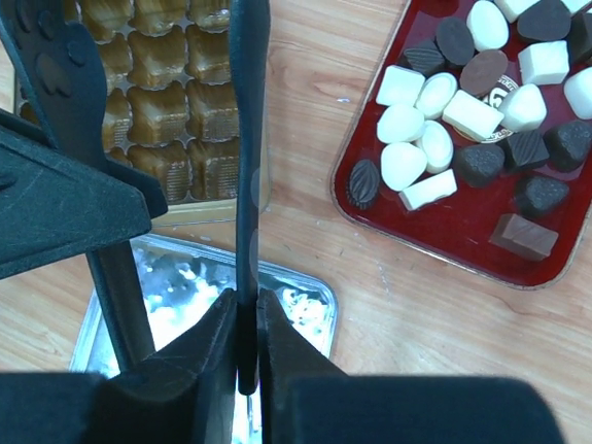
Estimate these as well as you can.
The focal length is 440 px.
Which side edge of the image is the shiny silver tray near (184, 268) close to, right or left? left
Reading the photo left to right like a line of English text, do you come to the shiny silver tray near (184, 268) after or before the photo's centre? before
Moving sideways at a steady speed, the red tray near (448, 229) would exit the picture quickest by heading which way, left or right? right
